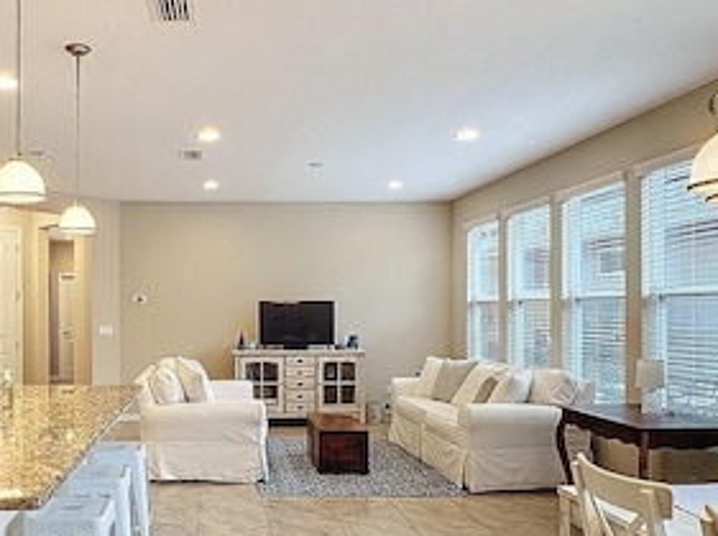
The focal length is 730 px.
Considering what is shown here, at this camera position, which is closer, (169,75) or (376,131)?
(169,75)

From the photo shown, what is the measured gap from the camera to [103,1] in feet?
9.95

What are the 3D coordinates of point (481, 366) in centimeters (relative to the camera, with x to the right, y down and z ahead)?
(109, 95, 727)

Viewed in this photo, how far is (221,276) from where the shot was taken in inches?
359

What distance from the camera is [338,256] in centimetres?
943

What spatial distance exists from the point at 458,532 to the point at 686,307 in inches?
83.0

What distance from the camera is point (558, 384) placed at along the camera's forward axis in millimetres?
6273

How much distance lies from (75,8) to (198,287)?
243 inches

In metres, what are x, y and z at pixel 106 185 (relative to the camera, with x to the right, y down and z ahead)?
(-2.76, -0.90, 7.58)

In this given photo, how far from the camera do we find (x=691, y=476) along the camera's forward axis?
486 cm

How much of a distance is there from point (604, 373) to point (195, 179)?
4245 mm

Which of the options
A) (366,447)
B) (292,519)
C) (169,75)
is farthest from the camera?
(366,447)

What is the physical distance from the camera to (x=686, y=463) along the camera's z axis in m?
4.88

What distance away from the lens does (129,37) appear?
11.3 feet

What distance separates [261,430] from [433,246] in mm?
4404

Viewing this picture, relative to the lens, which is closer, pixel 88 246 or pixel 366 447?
pixel 366 447

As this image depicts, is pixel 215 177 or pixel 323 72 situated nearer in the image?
pixel 323 72

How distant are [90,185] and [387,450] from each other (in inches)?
164

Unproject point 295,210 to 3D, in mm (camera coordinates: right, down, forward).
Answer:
(-880, -725, 9353)

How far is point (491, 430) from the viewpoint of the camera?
19.5ft

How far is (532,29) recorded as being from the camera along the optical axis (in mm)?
3751

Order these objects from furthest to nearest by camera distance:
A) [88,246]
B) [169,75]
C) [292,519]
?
1. [88,246]
2. [292,519]
3. [169,75]

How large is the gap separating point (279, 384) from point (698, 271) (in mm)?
4986
